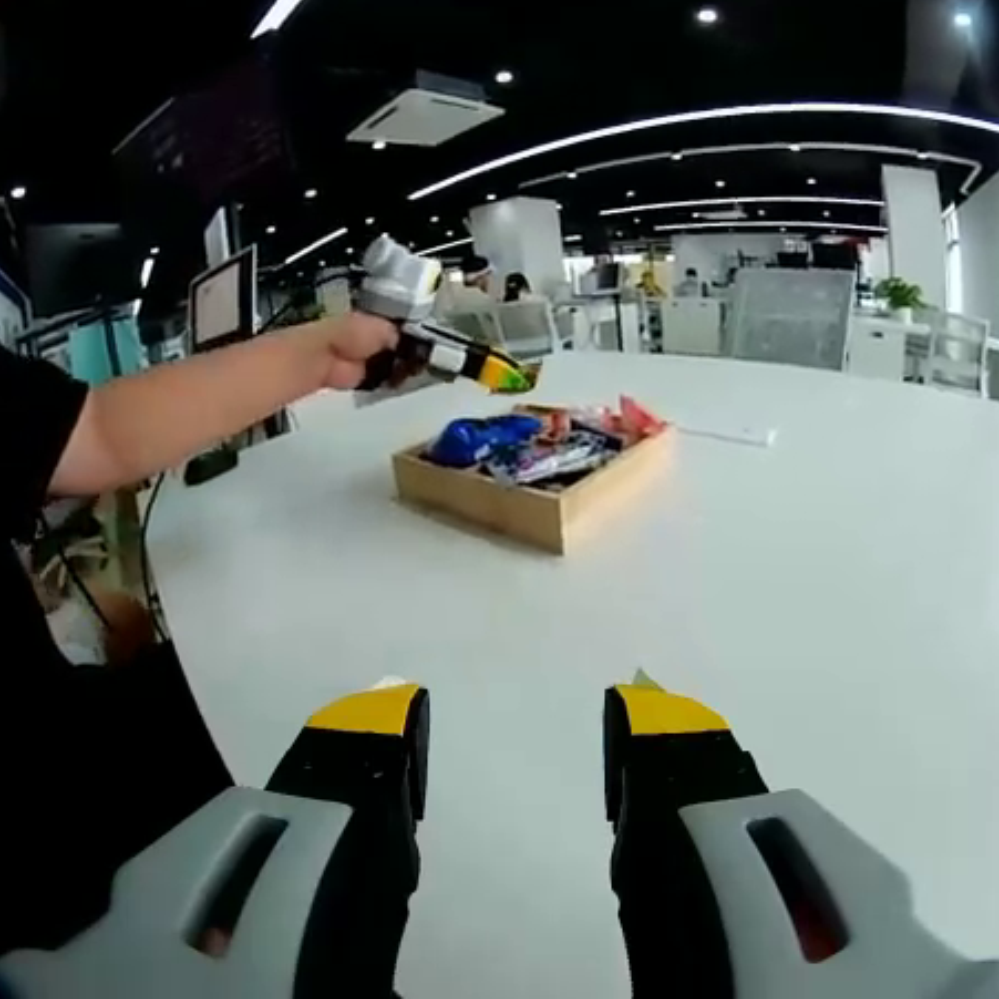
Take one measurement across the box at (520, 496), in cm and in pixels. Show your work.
Physical size: about 21.4 cm
Opposite edges: (413, 503), (645, 488)
Size in the image = sqrt((645 - 413)^2 + (503 - 488)^2) = 232 px
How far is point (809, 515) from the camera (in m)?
0.334
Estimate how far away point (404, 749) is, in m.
0.073
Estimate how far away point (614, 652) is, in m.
0.233
